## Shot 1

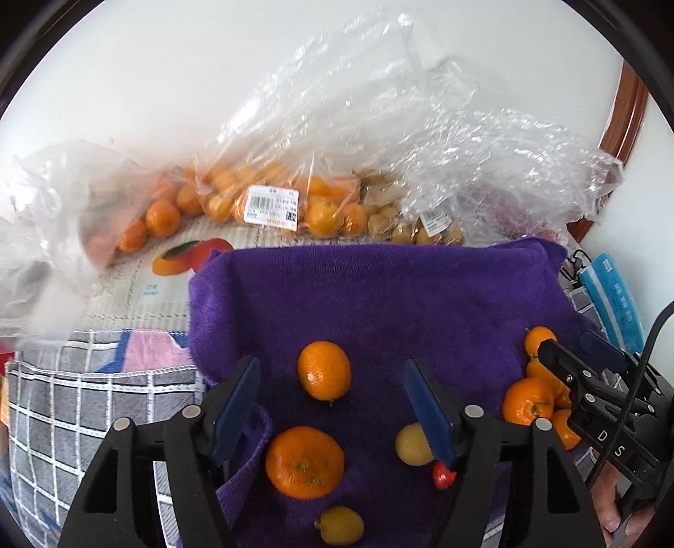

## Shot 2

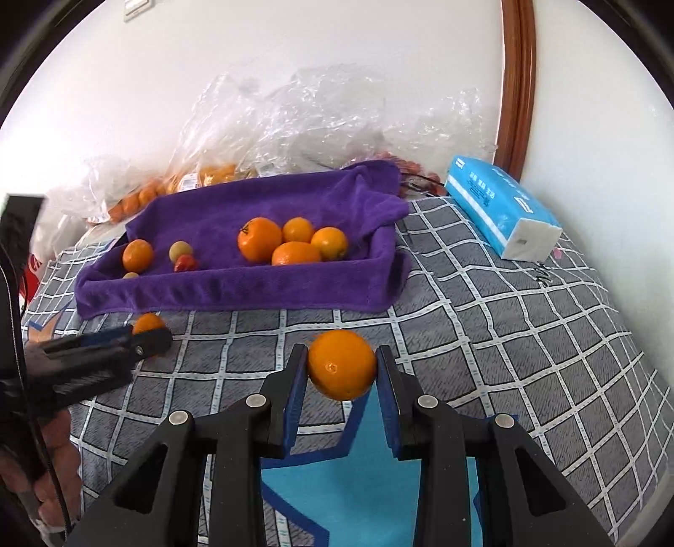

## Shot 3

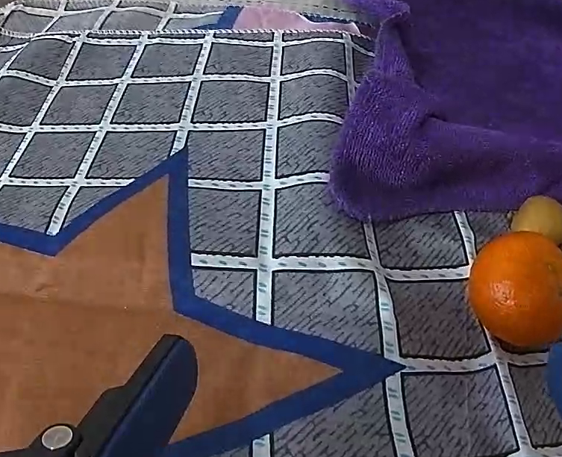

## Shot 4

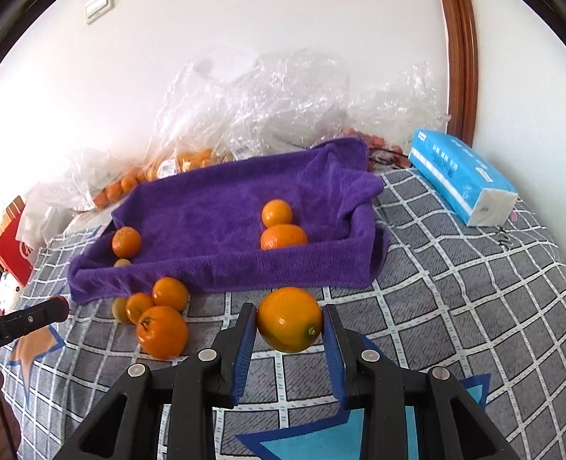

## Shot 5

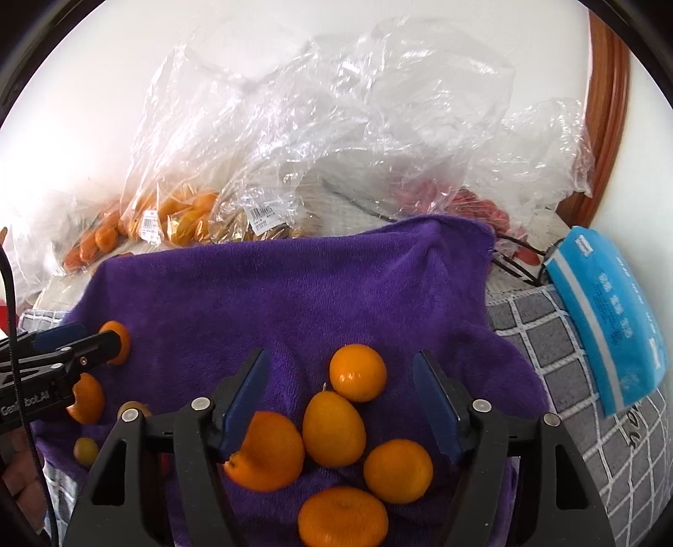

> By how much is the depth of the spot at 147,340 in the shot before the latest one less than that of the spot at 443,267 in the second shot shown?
94 mm
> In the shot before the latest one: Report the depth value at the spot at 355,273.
180 mm
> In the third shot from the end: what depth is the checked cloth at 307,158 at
192 mm
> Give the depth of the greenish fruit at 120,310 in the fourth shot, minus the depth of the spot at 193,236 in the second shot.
-108 mm
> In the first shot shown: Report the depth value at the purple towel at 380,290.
201 mm
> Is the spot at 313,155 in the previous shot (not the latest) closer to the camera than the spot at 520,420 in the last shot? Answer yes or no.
no
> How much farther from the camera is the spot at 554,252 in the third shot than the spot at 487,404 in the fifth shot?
70 mm
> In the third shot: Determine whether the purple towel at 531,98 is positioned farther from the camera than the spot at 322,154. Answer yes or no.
yes
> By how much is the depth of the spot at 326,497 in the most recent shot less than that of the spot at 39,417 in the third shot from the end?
36 mm
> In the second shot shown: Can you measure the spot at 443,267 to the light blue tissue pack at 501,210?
90 mm
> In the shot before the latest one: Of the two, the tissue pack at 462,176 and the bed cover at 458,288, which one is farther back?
the tissue pack
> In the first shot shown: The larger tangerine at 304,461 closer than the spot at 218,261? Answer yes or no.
yes
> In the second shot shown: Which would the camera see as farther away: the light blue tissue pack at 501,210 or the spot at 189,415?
the light blue tissue pack at 501,210
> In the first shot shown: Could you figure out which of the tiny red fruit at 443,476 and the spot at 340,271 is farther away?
the spot at 340,271
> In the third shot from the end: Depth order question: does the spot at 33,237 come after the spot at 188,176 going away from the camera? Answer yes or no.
no
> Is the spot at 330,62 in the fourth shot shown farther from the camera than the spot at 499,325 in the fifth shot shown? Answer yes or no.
yes
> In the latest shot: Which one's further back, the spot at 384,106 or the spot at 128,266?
the spot at 128,266
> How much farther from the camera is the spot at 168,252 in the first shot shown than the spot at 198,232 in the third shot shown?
44 mm
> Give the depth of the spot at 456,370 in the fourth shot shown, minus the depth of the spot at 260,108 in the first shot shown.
-73 mm
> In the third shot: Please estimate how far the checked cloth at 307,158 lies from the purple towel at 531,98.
153 mm
